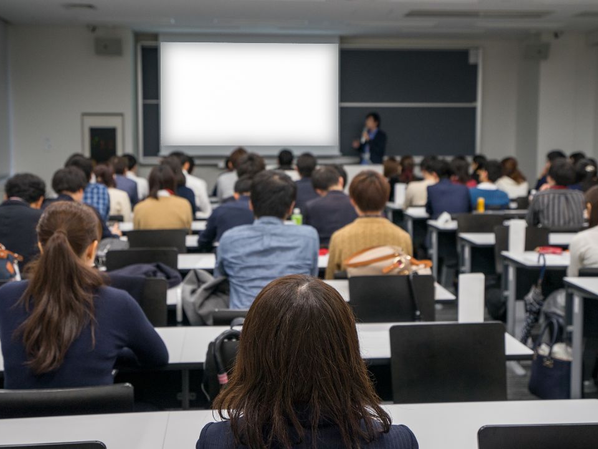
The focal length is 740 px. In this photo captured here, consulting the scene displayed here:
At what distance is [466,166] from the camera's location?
784 cm

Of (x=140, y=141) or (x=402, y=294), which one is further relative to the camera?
(x=140, y=141)

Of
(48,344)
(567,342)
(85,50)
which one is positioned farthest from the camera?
(85,50)

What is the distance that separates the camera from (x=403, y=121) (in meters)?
12.4

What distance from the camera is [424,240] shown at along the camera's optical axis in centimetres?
788

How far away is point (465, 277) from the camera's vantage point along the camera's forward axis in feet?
9.33

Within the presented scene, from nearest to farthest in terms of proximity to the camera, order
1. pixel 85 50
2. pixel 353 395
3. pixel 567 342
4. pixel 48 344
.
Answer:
pixel 353 395, pixel 48 344, pixel 567 342, pixel 85 50

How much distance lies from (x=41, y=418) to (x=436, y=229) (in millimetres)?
5067

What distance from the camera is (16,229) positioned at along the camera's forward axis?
3.95 meters

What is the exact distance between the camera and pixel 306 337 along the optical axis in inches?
49.8

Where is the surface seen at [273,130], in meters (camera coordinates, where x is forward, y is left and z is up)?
(11.95, 0.42, 1.53)

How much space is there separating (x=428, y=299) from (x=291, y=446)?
2.15 metres

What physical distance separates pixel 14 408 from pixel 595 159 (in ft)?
37.8

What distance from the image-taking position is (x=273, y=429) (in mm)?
1261

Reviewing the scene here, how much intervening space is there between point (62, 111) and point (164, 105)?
158 cm

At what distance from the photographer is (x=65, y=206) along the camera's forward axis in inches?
95.7

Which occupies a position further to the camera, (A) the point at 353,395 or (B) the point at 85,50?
(B) the point at 85,50

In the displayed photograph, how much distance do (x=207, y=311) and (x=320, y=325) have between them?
202 cm

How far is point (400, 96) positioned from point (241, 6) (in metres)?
3.88

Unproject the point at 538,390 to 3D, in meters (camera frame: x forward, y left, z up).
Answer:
(4.04, -1.30, -0.90)

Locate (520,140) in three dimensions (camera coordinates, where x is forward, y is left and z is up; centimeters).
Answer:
(1259, -375, 142)

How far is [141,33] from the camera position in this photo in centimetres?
1170

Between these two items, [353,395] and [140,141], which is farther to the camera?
[140,141]
